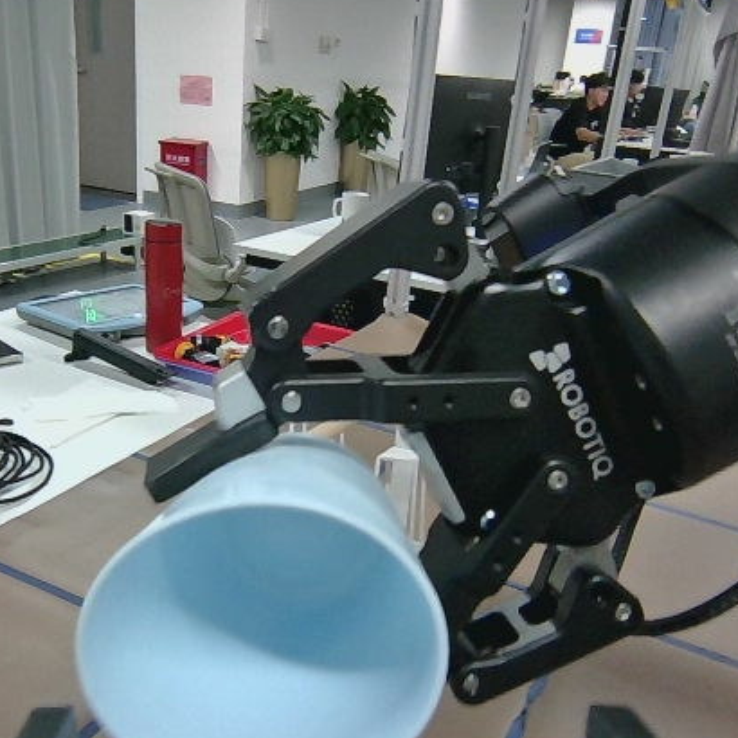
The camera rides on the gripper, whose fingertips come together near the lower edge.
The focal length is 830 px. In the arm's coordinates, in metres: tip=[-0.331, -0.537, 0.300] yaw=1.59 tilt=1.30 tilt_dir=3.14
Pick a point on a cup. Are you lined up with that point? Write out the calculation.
Cup: pixel (261, 647)
Where the gripper would land if lowered vertically: below the image
Gap right in the image: about -0.014 m
Gap up in the image: about 0.054 m
Image right, in the arm's axes = (cos(yaw), sin(yaw)) = (cos(1.59), sin(1.59)) = (-0.019, 1.000)
Image up, in the arm's axes = (-sin(yaw), cos(yaw)) = (-1.000, -0.019)
Move = gap right * image right + gap up * image up = -0.014 * (-0.019, 1.000) + 0.054 * (-1.000, -0.019) = (-0.054, -0.015) m
New position = tip + move = (-0.331, -0.537) + (-0.054, -0.015) = (-0.385, -0.552) m
Length of the move = sqrt((-0.054)^2 + (-0.015)^2) = 0.056 m
Lined up (within 0.02 m)? 0.056 >= 0.02, so no
